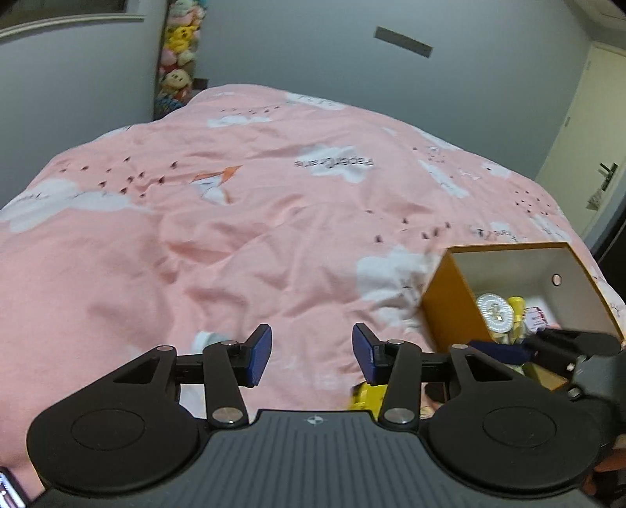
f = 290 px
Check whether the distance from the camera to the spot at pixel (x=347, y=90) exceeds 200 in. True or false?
False.
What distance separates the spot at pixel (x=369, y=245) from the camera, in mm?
396 mm.
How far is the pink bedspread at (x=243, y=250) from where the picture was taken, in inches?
13.9 in.
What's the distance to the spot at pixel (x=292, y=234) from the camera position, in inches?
15.0 in.
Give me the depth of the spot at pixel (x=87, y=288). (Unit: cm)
16.4 cm.
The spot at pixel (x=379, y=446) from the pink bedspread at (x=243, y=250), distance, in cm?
32.2 cm.
